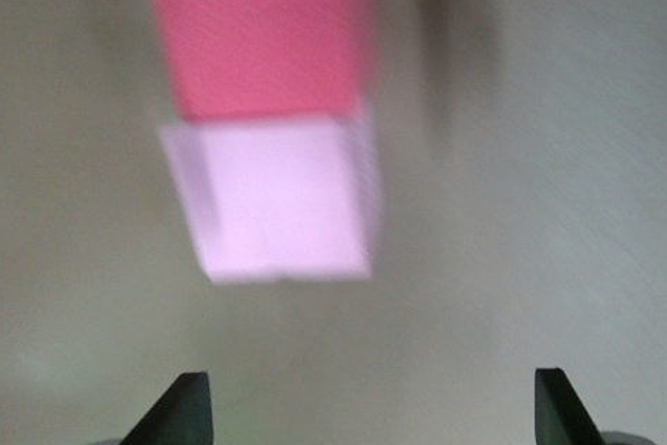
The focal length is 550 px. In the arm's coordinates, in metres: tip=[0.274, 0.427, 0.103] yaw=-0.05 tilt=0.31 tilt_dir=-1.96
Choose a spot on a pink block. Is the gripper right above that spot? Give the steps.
Pink block: at (262, 2)
Going straight down, the gripper lands at: (408, 211)
Offset right in the picture ≈ -0.037 m
Offset up in the picture ≈ 0.103 m
Picture right, in the arm's axes = (cos(yaw), sin(yaw)) = (cos(-0.05), sin(-0.05)) = (0.999, -0.050)
Picture up, in the arm's axes = (-sin(yaw), cos(yaw)) = (0.050, 0.999)
Move = offset right × picture right + offset up × picture up = -0.037 × (0.999, -0.050) + 0.103 × (0.050, 0.999) = (-0.032, 0.105) m
Target = tip + move = (0.274, 0.427) + (-0.032, 0.105) = (0.242, 0.532) m
Distance to move = √((-0.032)² + 0.105²) = 0.110 m
Lined up (within 0.02 m)? 0.110 ≥ 0.02, so no
